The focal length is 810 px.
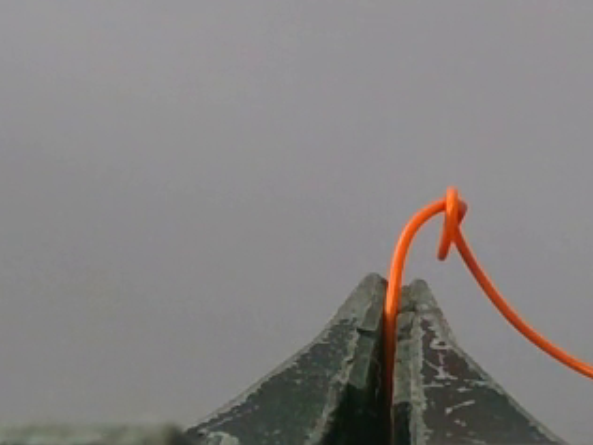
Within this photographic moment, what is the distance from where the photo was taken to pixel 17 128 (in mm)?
604

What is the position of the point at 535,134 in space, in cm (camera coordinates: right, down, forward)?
(19.6, -7.2, 64.0)

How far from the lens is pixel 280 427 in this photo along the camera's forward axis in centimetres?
8.3

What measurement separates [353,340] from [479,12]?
54.6 cm

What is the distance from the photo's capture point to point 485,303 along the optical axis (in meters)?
0.68

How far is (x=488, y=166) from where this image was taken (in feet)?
2.11

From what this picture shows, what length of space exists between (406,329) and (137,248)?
0.54 metres

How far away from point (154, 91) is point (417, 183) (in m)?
0.21

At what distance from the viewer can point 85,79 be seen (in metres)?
0.60

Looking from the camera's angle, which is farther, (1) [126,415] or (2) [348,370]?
(1) [126,415]

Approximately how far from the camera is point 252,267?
646 mm

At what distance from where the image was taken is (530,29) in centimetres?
61.6

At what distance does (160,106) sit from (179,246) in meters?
0.11

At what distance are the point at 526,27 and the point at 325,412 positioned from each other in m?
0.58

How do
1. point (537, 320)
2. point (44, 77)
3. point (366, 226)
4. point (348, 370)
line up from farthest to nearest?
1. point (537, 320)
2. point (366, 226)
3. point (44, 77)
4. point (348, 370)

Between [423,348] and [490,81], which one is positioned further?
[490,81]

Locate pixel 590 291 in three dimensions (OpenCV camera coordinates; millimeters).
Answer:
(259, 62, 688)

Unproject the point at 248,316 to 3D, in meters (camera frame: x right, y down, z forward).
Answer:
(-0.035, 0.074, 0.657)

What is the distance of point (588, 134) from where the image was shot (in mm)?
646

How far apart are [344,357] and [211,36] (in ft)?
1.70

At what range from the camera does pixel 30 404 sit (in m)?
0.66

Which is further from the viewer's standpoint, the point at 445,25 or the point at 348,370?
the point at 445,25

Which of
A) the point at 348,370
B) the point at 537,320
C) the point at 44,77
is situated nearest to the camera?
the point at 348,370
